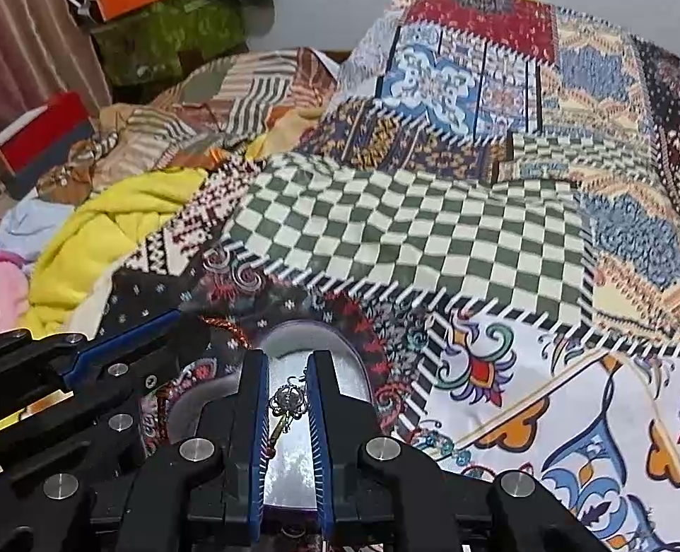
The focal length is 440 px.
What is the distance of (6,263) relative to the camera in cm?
49.4

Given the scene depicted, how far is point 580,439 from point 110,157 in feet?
2.743

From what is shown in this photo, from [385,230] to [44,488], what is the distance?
0.254m

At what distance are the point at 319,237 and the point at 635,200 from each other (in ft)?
0.951

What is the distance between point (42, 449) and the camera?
89 mm

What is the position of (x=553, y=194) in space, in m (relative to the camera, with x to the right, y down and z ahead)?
(0.183, -0.066, 0.335)

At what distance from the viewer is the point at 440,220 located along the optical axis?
283 mm

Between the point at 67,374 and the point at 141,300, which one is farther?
the point at 141,300

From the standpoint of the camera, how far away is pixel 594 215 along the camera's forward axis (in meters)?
0.291

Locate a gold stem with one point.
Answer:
[278, 432]

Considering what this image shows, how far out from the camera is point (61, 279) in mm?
388

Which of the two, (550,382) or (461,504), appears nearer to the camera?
(461,504)

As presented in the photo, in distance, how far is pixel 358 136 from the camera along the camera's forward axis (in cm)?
47.4

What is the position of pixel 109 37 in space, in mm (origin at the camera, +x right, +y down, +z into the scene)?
(-826, -886, 1275)

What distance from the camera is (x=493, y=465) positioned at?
0.192 meters

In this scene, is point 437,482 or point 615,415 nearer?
point 437,482

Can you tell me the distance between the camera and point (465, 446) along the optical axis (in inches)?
7.90

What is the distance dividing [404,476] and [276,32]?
180.9 centimetres
